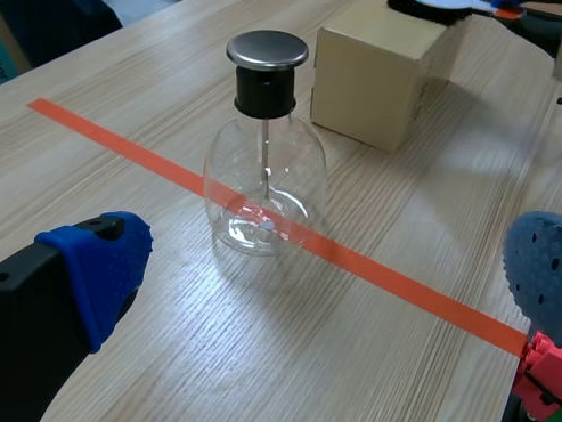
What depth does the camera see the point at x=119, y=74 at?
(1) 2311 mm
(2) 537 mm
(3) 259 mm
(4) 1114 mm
2
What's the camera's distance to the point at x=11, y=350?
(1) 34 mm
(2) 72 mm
2
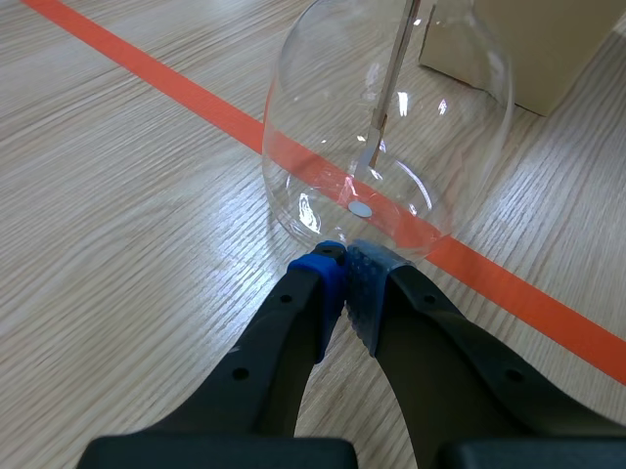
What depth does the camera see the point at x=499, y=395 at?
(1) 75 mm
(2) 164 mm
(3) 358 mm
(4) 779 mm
1
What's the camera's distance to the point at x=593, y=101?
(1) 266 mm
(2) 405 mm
1
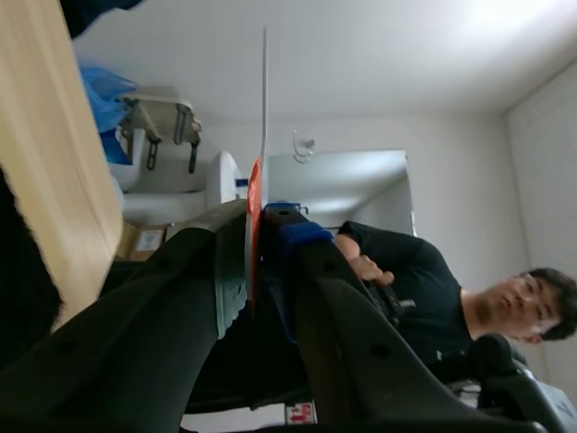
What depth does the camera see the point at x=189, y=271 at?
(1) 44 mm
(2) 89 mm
2
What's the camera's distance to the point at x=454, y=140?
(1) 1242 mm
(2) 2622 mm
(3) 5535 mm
2
